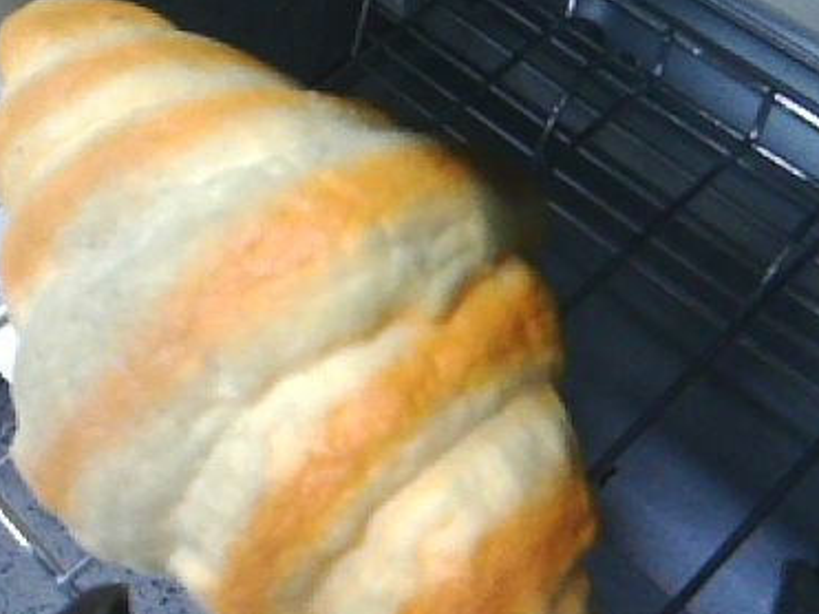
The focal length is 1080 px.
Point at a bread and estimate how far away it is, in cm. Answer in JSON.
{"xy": [288, 361], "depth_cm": 14.2}
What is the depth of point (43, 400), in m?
0.15
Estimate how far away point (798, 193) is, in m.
0.27
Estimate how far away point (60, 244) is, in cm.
15.4
